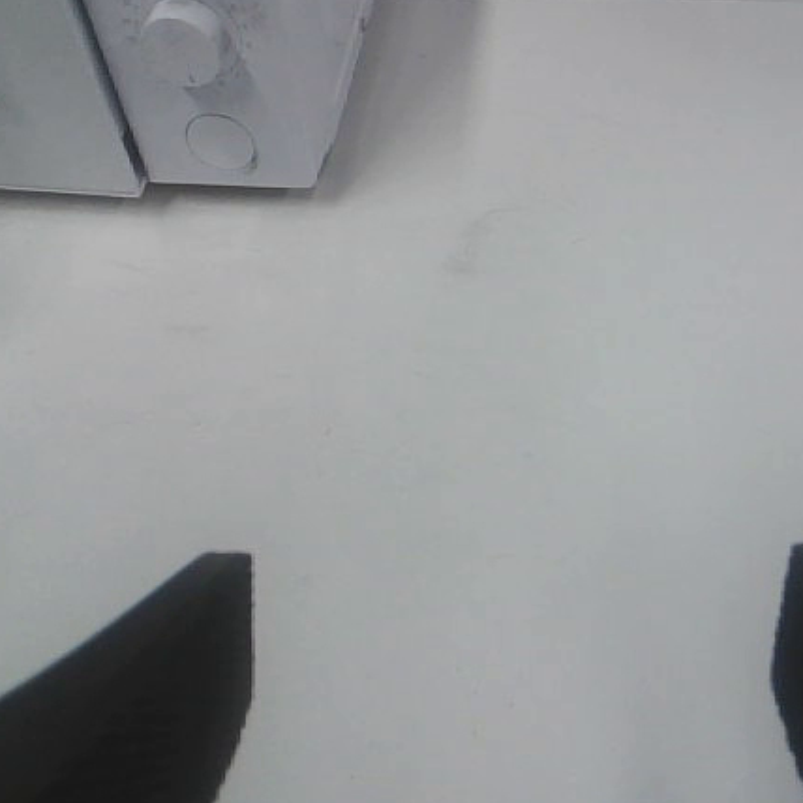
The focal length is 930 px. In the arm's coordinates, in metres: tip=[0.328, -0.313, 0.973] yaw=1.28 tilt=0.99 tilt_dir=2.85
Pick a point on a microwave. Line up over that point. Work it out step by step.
Microwave: pixel (271, 53)
Going straight down, the gripper lands: below the image
Error right in the image ≈ -0.110 m
Error up in the image ≈ 0.346 m
Image right, in the arm's axes = (cos(yaw), sin(yaw)) = (cos(1.28), sin(1.28)) = (0.287, 0.958)
Image up, in the arm's axes = (-sin(yaw), cos(yaw)) = (-0.958, 0.287)
Move = error right × image right + error up × image up = -0.110 × (0.287, 0.958) + 0.346 × (-0.958, 0.287) = (-0.363, -0.006) m
Goal = tip + move = (0.328, -0.313) + (-0.363, -0.006) = (-0.035, -0.319) m
Length of the move = √((-0.363)² + (-0.006)²) = 0.363 m
Already lined up (within 0.02 m)? 0.363 ≥ 0.02, so no
